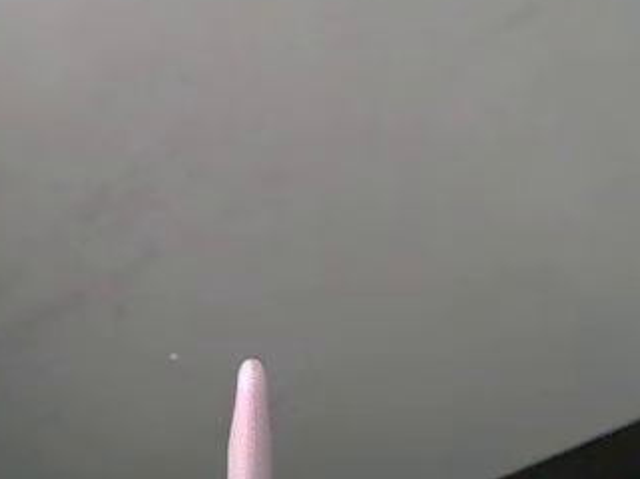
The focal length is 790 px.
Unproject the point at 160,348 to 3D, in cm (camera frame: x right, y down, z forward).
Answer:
(-15.6, 10.6, 75.6)

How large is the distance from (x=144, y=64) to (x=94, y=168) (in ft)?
0.350

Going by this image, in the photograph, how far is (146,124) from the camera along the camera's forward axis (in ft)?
2.188

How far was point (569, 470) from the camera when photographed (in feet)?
1.348

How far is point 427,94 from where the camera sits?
0.651 metres

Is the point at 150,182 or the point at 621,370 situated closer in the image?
the point at 150,182

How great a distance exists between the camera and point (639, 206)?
0.685 m

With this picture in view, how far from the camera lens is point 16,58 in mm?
646

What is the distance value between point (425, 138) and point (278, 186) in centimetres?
12.9

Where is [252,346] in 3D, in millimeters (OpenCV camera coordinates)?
(-66, 101, 750)

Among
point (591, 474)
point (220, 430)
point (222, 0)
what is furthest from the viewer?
point (220, 430)

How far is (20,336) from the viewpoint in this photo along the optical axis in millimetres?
758

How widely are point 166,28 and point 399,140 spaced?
0.214m

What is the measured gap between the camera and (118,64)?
0.646m

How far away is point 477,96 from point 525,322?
210 mm

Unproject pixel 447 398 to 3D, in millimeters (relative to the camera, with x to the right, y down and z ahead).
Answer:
(117, 148, 765)

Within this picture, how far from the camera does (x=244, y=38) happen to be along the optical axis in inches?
25.06

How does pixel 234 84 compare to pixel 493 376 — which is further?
pixel 493 376

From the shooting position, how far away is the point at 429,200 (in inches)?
27.04

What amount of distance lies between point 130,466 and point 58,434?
0.083 metres

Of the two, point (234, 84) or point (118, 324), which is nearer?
point (234, 84)

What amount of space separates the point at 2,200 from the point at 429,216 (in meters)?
0.387

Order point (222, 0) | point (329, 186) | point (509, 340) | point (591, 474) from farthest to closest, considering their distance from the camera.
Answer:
point (509, 340), point (329, 186), point (222, 0), point (591, 474)
